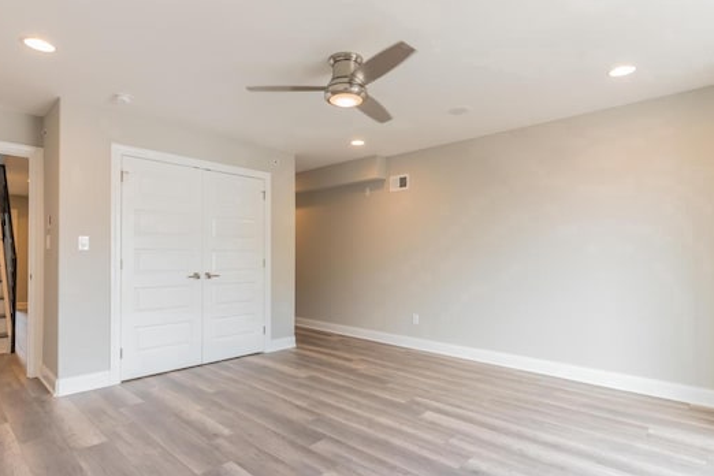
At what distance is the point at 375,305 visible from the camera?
578 cm

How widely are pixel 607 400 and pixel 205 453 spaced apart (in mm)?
3228

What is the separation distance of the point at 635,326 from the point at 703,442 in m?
1.16

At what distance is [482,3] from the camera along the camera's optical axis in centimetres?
221

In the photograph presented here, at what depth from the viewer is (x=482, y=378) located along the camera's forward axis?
4.00 m

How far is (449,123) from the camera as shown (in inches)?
168

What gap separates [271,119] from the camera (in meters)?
4.05

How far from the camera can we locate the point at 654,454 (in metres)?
2.47

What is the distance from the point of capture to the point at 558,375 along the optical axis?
404 centimetres

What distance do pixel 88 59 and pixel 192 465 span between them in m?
2.78

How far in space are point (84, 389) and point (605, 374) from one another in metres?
4.78

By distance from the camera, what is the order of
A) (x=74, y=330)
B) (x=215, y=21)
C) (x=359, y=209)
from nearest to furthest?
(x=215, y=21) < (x=74, y=330) < (x=359, y=209)

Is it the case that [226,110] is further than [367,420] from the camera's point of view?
Yes

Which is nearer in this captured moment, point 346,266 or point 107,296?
point 107,296

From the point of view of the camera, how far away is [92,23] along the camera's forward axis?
2.37 m

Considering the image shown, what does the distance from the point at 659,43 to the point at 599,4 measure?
77cm

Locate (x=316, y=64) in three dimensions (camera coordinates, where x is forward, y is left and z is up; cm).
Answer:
(289, 29, 125)

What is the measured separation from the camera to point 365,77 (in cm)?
254

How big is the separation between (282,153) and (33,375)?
11.8 feet

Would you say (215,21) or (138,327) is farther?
(138,327)

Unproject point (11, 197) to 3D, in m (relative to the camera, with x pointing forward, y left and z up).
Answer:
(7.89, 6.89, 0.80)

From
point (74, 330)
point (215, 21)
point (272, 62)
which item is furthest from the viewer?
point (74, 330)

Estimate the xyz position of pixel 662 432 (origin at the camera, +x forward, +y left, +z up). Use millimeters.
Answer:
(2774, -2123, -1356)
